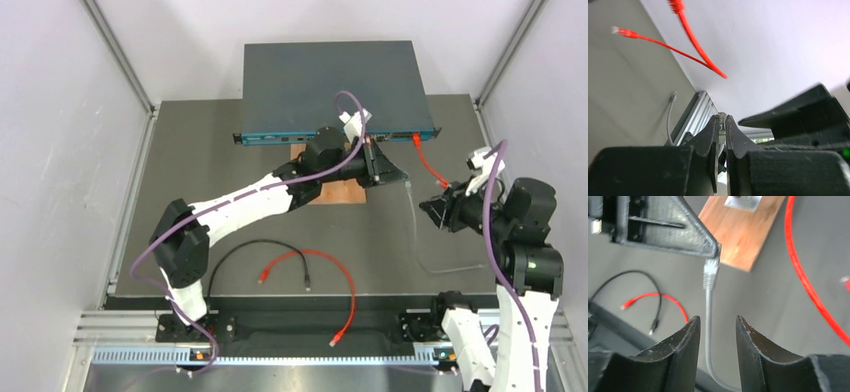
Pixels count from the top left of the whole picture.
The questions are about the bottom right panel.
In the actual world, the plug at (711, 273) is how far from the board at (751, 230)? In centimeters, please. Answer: Roughly 36.3 cm.
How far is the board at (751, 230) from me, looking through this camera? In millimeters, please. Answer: 482 mm from the camera.
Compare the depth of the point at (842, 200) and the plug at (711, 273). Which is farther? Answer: My answer is the point at (842, 200).
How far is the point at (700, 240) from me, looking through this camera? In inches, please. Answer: Its depth is about 6.3 in.
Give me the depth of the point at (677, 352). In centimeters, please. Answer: Approximately 7.5 cm.
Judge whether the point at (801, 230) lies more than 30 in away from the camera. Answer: No
